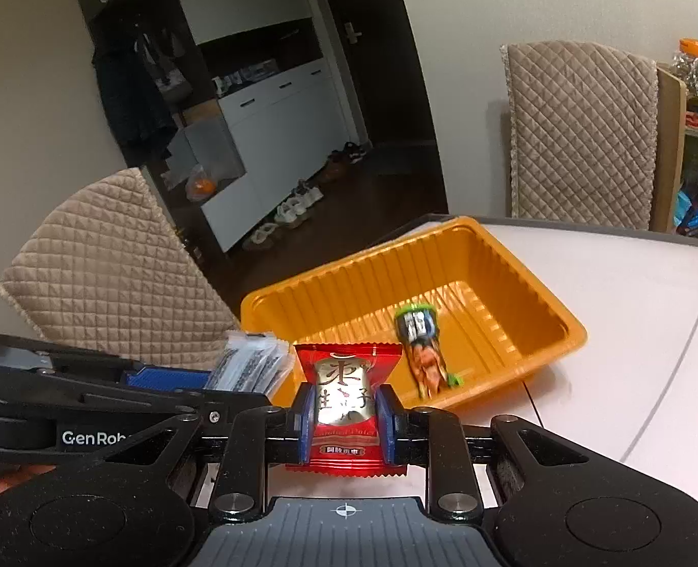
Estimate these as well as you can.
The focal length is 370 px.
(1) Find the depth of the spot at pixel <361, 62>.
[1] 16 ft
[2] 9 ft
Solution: 2
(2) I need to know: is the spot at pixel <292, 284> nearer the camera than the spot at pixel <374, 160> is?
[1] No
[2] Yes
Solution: 2
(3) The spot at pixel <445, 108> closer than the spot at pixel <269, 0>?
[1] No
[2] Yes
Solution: 2
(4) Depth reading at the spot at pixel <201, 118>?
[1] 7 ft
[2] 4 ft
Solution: 1
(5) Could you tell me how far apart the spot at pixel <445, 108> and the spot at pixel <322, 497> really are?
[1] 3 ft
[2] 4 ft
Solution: 2
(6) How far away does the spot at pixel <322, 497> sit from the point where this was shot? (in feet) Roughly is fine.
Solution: 1 ft
